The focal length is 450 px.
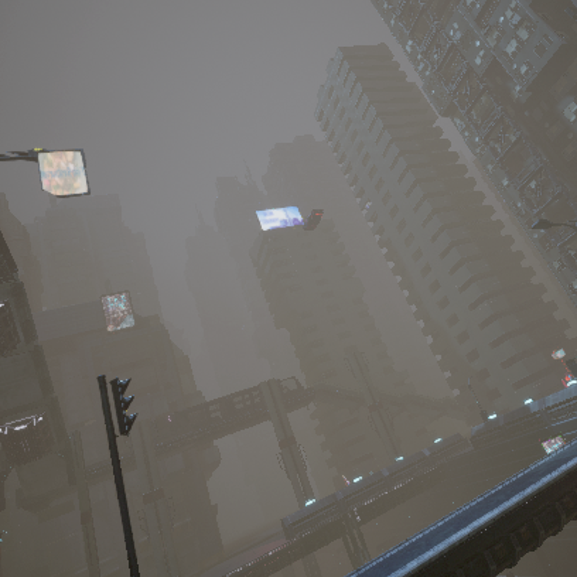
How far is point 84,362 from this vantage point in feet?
252

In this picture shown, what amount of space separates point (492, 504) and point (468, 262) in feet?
168

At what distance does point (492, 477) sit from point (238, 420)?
32913 millimetres

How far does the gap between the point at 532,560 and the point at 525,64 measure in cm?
5033

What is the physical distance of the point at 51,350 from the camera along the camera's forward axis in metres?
79.2

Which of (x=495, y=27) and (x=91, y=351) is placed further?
(x=91, y=351)

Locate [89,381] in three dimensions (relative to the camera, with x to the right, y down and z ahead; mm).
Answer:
(-29031, 13315, 74950)

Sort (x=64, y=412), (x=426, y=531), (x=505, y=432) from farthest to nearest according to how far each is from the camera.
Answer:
(x=64, y=412) → (x=505, y=432) → (x=426, y=531)

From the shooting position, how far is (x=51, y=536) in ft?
223

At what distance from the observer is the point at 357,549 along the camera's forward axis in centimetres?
4875

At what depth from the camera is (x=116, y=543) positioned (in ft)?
218

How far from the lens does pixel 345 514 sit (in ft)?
164

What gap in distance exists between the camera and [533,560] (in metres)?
43.8

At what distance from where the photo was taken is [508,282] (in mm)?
62636

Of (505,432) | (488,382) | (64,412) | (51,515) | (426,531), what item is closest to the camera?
(426,531)

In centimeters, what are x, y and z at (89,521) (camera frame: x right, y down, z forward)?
(-1874, 2230, 5003)

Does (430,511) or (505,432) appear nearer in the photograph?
(505,432)

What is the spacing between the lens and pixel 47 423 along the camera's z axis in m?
50.0

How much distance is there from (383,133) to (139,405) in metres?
57.0

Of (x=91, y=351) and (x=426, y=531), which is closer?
(x=426, y=531)

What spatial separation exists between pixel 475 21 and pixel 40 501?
2869 inches

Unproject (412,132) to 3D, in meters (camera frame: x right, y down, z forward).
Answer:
(21.73, -27.26, 73.80)

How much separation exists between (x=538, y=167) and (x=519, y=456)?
29611 millimetres
